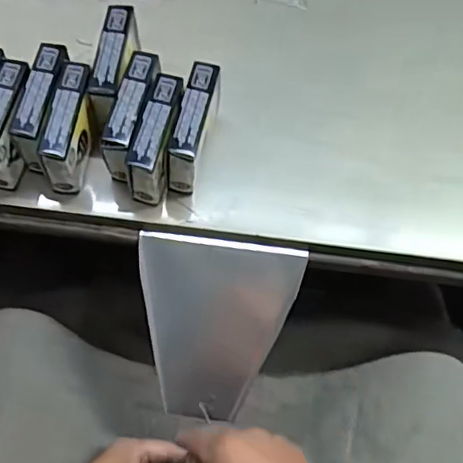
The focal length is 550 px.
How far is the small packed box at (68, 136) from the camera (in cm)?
37.9
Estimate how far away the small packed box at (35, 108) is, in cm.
38.3
